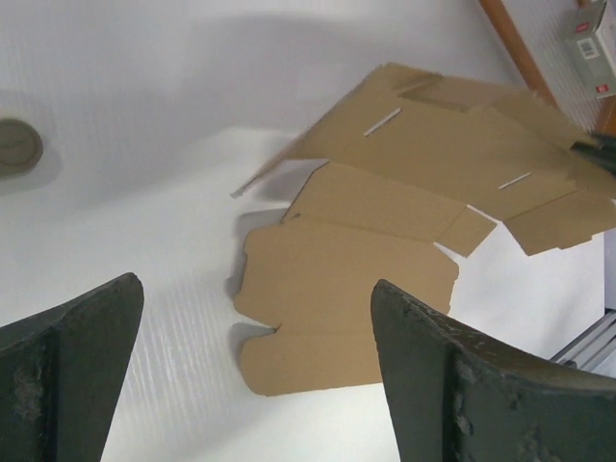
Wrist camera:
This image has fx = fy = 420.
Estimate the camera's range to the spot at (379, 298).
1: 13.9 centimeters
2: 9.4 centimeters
1
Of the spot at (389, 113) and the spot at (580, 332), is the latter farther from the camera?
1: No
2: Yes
2
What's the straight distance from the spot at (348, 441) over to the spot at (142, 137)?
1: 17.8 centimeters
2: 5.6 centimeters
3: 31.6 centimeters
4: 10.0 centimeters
3
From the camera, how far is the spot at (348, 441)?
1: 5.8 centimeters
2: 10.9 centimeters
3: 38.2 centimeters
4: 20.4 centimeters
3
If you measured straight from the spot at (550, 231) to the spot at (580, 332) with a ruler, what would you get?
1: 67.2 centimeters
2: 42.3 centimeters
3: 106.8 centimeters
2
